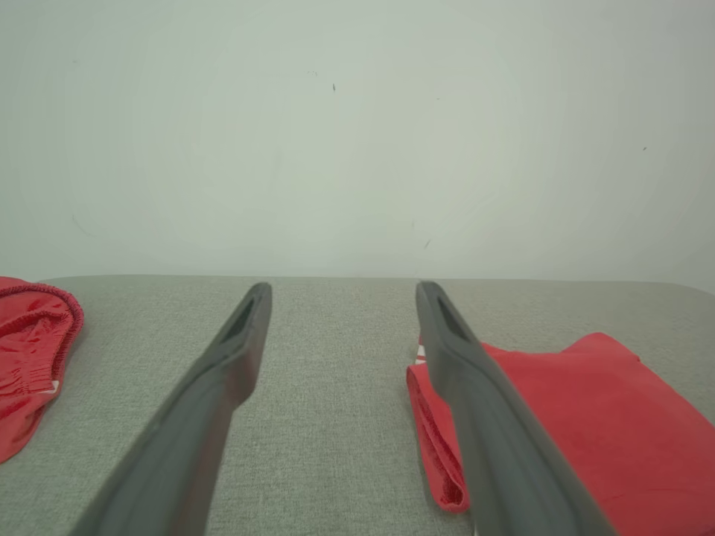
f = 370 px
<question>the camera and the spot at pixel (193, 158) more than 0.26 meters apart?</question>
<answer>yes</answer>
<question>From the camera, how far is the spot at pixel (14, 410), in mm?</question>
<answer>226 millimeters</answer>
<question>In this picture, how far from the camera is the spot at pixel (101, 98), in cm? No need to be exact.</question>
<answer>50 centimeters</answer>
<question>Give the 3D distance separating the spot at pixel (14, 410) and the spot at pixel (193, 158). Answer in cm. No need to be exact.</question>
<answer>42 centimeters</answer>
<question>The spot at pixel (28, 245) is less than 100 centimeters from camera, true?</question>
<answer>yes</answer>
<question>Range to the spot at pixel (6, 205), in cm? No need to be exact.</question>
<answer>53 centimeters</answer>
